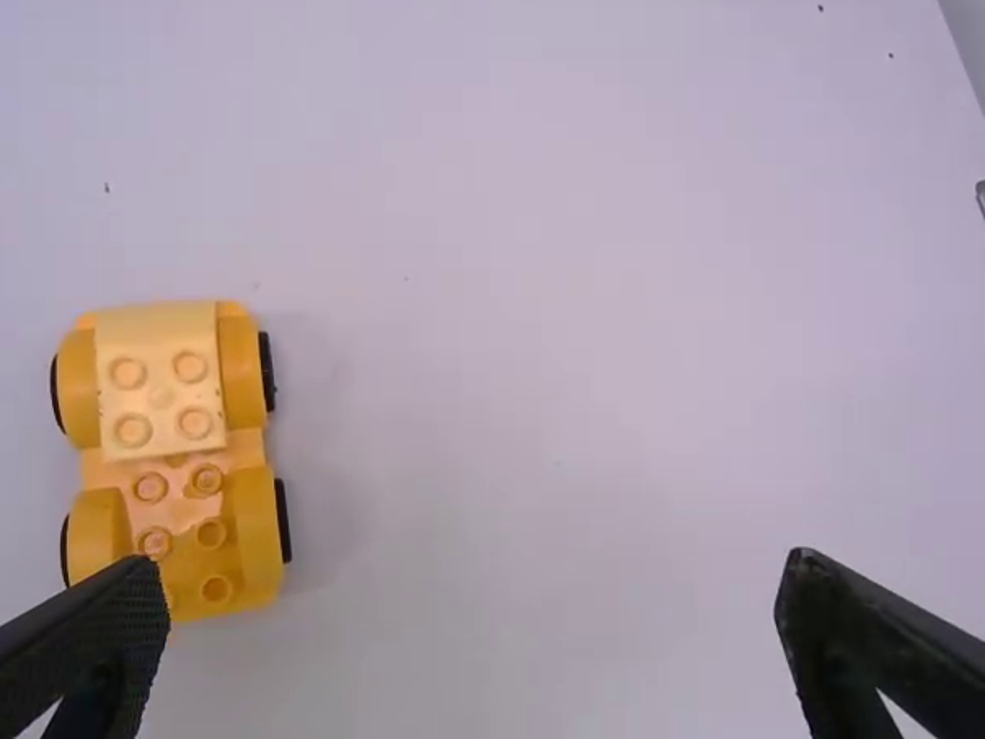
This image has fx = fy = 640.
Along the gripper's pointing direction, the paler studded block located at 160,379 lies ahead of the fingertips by three inches.
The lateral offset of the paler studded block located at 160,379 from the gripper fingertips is three inches to the left.
